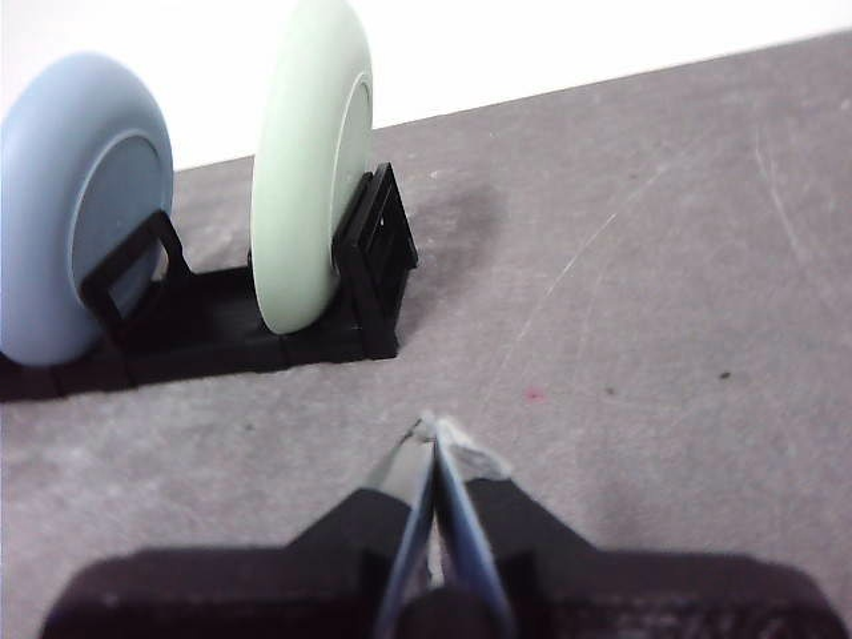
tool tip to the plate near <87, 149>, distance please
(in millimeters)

301

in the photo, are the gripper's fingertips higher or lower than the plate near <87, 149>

lower

